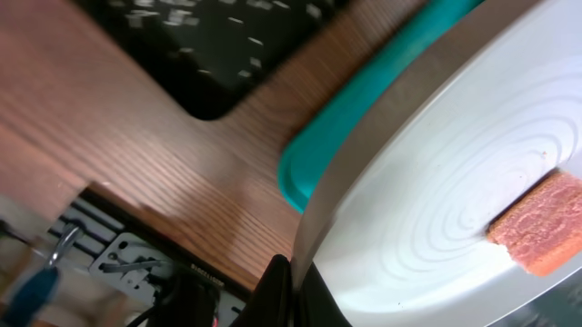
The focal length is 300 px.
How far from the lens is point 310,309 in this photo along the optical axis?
6.1 cm

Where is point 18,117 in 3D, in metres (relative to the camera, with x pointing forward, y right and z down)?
(0.258, -0.241, -0.041)

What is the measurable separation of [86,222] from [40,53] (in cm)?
15.5

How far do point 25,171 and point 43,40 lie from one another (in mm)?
125

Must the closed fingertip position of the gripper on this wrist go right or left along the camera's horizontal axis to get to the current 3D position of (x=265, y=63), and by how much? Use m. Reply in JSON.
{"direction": "left", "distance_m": 0.023}

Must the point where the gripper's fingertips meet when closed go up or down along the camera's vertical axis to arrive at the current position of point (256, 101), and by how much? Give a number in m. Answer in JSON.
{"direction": "up", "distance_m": 0.092}

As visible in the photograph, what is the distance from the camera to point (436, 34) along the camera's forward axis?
0.263 meters

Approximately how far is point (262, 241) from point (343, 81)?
0.639 feet

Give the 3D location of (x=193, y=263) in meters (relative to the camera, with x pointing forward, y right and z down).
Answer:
(0.338, -0.113, 0.114)

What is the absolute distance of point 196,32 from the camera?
243 millimetres

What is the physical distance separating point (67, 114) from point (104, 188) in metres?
0.076

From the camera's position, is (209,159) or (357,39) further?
(209,159)

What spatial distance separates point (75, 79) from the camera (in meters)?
0.251

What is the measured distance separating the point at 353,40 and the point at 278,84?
77 millimetres

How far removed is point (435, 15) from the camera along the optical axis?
0.829ft

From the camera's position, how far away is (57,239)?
0.285m

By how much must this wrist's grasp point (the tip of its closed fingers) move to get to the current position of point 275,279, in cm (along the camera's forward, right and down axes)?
(-2.1, -0.3, -0.5)

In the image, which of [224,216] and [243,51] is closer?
[243,51]

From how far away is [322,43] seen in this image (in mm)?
260

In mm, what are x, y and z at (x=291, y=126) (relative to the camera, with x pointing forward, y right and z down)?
(288, -1, -37)

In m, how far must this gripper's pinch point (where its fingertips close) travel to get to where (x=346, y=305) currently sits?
0.047

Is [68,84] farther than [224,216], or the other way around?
[224,216]

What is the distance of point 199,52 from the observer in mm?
250

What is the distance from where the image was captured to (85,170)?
0.283 metres
